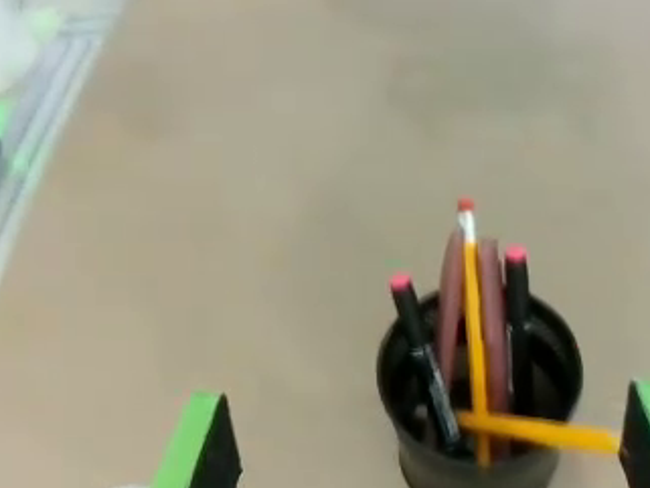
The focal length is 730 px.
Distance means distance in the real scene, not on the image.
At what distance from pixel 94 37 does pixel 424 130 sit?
0.559 meters

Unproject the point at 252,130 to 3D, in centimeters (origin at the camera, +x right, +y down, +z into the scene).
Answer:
(-5.4, -8.2, 53.1)

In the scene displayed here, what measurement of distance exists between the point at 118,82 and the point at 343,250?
268 millimetres

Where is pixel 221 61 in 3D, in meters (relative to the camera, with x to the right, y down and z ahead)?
(-0.086, -0.147, 0.585)

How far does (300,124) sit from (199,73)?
113 millimetres

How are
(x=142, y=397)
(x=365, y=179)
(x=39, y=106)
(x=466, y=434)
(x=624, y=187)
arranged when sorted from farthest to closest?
(x=39, y=106) > (x=365, y=179) > (x=624, y=187) > (x=142, y=397) > (x=466, y=434)

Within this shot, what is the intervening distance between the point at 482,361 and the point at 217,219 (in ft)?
0.771

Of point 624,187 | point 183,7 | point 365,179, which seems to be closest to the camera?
point 624,187

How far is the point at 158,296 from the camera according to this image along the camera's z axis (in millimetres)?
458

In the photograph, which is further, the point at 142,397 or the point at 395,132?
the point at 395,132

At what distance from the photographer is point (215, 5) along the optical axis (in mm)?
637

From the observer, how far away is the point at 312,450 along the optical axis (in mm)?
382

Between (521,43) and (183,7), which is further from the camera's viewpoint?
(183,7)

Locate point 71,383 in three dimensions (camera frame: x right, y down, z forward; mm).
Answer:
(-156, 86, 430)

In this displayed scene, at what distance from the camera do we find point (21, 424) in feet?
1.371

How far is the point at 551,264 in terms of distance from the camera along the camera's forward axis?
0.423 meters

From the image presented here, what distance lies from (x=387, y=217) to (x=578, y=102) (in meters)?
0.167

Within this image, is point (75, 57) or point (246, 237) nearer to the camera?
point (246, 237)

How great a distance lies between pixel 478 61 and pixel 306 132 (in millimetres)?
143

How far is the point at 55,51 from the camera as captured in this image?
0.866 meters

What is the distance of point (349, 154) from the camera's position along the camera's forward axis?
1.647 ft

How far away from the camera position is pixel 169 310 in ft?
1.476

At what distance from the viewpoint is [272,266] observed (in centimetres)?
45.7
